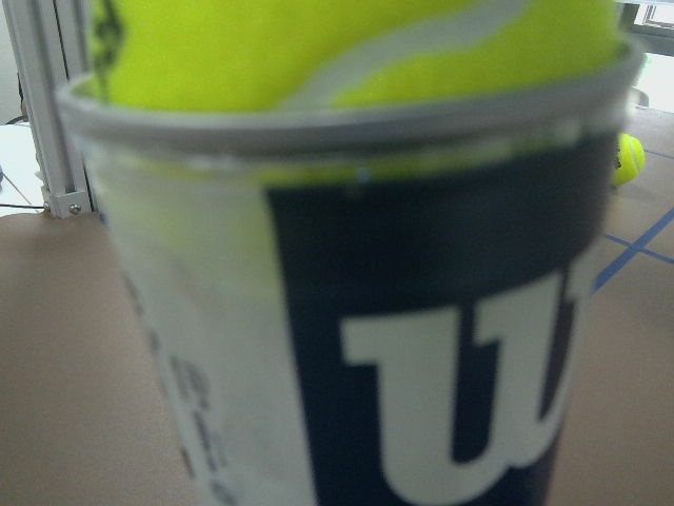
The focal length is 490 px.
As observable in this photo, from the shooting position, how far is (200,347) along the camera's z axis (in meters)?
0.13

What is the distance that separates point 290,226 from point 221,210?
0.02 m

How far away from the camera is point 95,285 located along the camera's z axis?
38.0 cm

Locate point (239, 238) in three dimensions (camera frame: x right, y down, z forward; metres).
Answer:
(-0.024, -0.004, 0.119)

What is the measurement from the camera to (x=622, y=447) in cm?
28.4

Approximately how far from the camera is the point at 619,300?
417 mm

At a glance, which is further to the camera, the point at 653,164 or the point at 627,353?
the point at 653,164

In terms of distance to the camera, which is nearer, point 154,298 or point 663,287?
point 154,298

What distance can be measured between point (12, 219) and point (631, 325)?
0.55 metres

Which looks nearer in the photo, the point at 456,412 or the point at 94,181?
the point at 456,412

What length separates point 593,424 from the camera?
0.30m

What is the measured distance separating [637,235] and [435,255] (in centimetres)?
50.4

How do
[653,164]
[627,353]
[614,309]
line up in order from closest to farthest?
[627,353], [614,309], [653,164]

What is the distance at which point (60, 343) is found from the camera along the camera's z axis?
0.32 metres

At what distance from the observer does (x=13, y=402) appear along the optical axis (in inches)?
10.99

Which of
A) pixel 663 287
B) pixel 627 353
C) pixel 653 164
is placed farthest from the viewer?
pixel 653 164

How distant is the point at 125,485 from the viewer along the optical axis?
0.791 ft

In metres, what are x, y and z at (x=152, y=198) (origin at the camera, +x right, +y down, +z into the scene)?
(-0.053, -0.016, 0.139)

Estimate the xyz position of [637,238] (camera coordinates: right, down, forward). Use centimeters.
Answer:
(32.3, -1.7, 52.4)

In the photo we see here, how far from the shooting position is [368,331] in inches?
4.71

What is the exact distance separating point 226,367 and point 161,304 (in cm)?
3.0

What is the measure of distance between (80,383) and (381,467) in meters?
0.24

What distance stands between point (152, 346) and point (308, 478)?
229mm
